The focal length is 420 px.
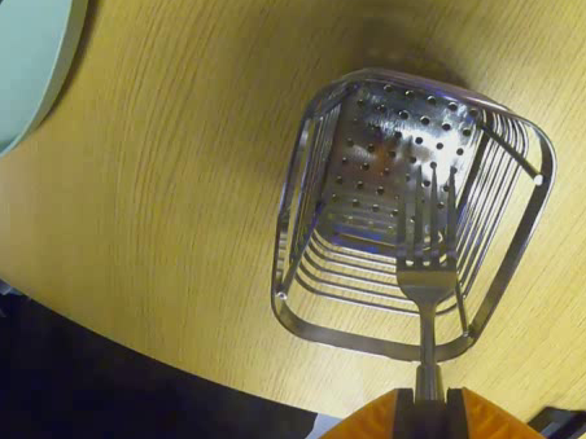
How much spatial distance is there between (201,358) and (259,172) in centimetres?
16.9

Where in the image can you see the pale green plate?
(36, 26)

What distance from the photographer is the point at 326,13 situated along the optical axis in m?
0.187

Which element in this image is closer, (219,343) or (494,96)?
(494,96)

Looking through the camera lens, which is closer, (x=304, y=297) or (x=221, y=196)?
(x=221, y=196)

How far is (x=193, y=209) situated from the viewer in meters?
0.250

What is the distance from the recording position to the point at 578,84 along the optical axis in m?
0.168

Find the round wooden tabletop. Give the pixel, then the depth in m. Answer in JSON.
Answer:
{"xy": [218, 45], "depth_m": 0.207}

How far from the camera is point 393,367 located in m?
0.267

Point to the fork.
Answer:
(425, 292)

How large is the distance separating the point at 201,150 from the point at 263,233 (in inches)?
2.53

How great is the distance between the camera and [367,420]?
11.5 cm

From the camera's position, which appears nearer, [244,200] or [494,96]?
[494,96]

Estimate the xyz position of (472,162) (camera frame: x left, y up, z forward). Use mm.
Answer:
(-89, 34, 198)

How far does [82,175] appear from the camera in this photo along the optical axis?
0.866 ft

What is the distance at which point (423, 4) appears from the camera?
0.173 metres

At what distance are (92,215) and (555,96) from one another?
0.295 metres

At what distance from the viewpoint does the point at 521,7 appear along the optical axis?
0.525 feet

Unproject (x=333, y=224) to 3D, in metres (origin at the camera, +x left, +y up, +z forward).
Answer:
(-0.022, -0.003, 0.234)

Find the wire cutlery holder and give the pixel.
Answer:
(374, 194)

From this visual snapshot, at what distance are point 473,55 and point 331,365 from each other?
0.237 metres
